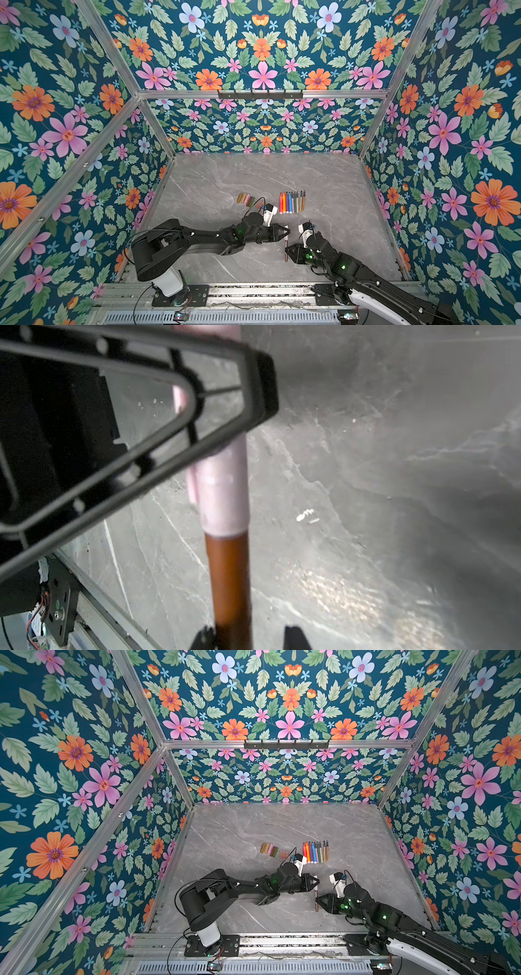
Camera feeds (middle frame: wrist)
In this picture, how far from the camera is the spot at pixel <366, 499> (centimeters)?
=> roughly 15.5 cm
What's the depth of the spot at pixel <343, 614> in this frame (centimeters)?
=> roughly 16.3 cm
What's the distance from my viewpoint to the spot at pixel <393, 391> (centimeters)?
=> roughly 14.7 cm
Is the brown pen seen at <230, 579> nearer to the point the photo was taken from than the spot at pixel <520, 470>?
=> yes
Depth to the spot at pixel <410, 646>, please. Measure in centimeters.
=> roughly 14.3 cm
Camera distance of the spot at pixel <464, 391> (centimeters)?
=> roughly 12.9 cm
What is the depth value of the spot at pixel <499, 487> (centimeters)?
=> roughly 12.3 cm
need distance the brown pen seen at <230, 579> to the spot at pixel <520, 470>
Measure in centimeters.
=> roughly 10.9 cm
